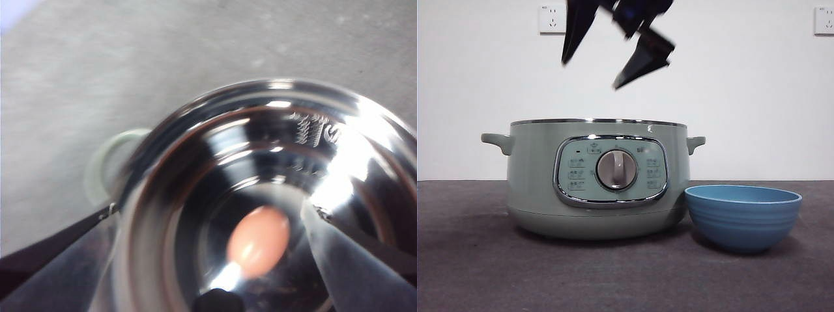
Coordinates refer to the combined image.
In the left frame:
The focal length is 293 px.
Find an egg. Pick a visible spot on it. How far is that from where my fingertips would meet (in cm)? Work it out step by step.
Where the fingertips would meet: pixel (213, 211), depth ≈ 13.4 cm
Egg: pixel (258, 239), depth ≈ 23.1 cm
Ahead = object depth - fingertip depth = 23.1 - 13.4 = 9.7 cm
Right of the fingertips ≈ 3.6 cm
Down from the fingertips ≈ 4.1 cm
Distance = √(ahead² + right² + down²) = √(9.7² + 3.6² + 4.1²) = 11.1 cm
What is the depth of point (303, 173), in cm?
28.7
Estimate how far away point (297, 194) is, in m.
0.29
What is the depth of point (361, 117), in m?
0.21
